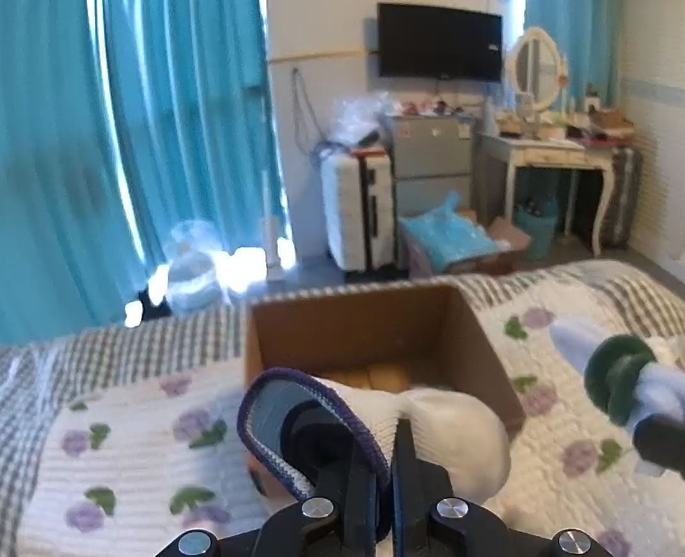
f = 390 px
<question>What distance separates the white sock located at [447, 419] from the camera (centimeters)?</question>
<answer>Roughly 13.6 cm from the viewpoint.</answer>
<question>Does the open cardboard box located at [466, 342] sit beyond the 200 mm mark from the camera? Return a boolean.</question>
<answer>true</answer>
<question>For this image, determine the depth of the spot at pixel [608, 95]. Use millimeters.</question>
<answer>1965 mm or so.</answer>
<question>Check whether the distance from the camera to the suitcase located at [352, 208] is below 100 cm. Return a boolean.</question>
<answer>false</answer>
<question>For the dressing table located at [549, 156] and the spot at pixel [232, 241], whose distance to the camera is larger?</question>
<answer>The spot at pixel [232, 241], it's more distant.</answer>
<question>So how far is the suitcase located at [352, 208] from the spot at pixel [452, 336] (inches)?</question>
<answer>approx 56.9 in</answer>
